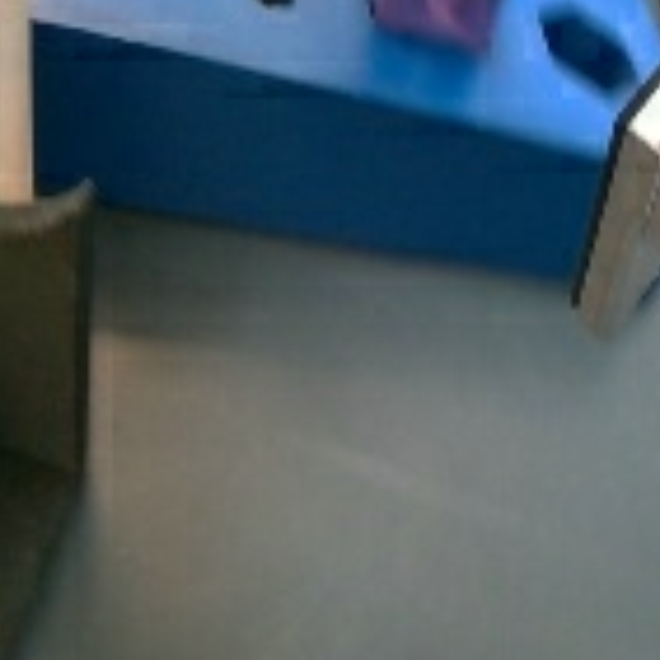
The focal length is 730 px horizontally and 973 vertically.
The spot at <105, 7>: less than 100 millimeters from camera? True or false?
false

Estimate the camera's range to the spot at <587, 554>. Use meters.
0.219 meters

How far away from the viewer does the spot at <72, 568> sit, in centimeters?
18.3 centimeters

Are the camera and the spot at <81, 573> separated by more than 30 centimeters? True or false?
false

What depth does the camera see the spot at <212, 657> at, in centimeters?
18.1 centimeters

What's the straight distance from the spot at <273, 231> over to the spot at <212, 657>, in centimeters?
10.7 centimeters

